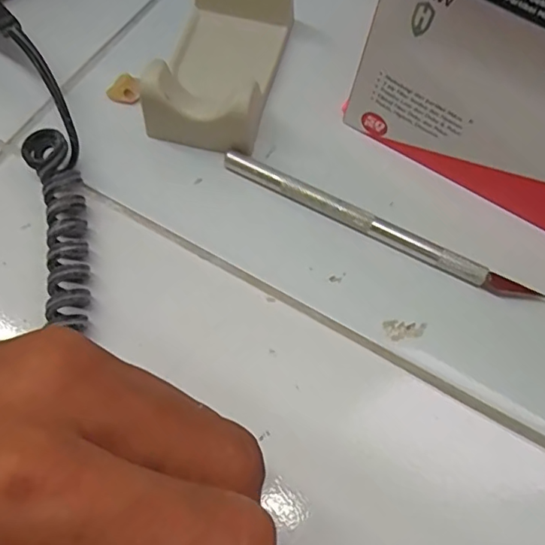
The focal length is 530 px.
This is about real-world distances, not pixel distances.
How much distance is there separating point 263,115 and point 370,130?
4.9 cm

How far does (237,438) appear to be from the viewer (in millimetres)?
142

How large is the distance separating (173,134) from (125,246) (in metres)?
0.052

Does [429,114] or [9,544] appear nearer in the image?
[9,544]

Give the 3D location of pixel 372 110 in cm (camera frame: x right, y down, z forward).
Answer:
(4.3, -6.9, 22.6)

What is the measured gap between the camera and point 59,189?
0.653ft

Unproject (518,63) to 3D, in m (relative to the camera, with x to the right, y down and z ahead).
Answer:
(0.097, -0.082, 0.207)

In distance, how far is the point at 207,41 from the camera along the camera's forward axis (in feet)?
0.820

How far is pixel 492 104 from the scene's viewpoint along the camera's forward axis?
8.67 inches

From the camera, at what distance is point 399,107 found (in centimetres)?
21.5

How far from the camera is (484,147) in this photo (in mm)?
234

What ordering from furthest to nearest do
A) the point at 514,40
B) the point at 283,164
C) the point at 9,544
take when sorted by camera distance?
1. the point at 283,164
2. the point at 514,40
3. the point at 9,544

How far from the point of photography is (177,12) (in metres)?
0.269

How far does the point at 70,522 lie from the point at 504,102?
0.215 m

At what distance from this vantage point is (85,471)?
0.101 m

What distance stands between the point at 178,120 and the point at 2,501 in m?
0.152

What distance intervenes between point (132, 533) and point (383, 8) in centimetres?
17.9

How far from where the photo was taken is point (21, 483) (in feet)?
0.311

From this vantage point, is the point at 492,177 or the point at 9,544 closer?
the point at 9,544

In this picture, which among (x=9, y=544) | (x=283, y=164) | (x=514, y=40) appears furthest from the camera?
(x=283, y=164)

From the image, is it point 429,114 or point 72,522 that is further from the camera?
point 429,114

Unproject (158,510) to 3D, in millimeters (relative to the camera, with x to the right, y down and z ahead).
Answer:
(-22, 46, 104)

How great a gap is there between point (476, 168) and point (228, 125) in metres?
0.104
